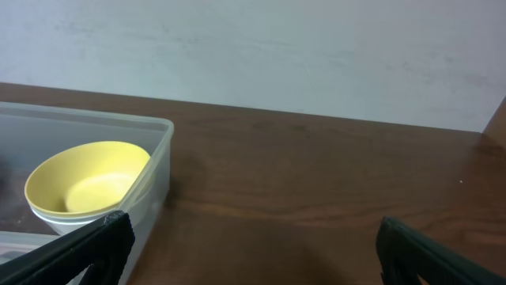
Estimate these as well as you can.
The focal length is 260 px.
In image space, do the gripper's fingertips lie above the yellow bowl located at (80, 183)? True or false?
False

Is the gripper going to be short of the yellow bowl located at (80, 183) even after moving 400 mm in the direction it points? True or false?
False

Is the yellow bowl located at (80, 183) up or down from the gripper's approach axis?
down

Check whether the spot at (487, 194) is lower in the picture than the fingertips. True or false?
False

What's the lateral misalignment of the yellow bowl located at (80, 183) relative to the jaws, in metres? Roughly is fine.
0.21 left

